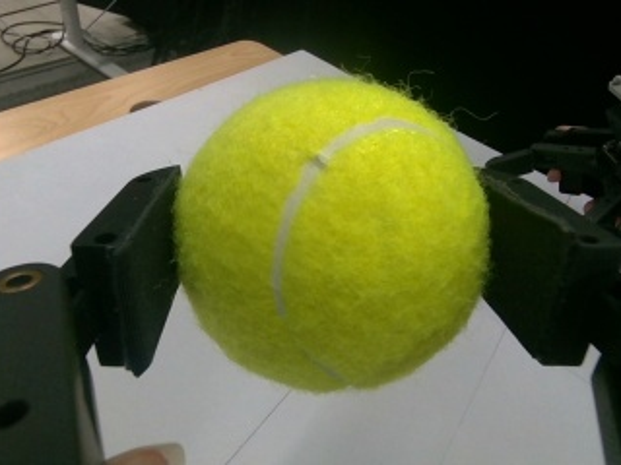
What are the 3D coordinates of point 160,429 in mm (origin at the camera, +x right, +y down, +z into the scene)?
(-81, 106, 223)

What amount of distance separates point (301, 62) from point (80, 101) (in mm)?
288

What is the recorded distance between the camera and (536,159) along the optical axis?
37.4cm

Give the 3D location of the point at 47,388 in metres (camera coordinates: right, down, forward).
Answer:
(-0.033, 0.020, 0.051)

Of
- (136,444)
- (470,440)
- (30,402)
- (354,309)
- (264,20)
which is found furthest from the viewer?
(264,20)

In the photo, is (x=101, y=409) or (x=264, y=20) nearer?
(x=101, y=409)

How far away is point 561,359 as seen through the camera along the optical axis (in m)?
0.085

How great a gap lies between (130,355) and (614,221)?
0.345m

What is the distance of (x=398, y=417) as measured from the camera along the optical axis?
0.259 m

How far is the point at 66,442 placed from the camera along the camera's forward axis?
4.5 cm

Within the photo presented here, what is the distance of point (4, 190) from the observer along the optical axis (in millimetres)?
317

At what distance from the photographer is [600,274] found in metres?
0.078

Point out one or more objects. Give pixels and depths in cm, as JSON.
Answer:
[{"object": "tennis ball", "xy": [332, 233], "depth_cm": 7.5}, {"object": "worktop", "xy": [12, 208], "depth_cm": 30.6}]

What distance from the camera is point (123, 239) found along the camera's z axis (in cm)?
7.5

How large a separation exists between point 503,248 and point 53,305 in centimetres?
9.0

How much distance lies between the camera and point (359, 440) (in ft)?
0.800

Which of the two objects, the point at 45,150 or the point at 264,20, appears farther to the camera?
the point at 264,20

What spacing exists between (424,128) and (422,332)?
41 millimetres
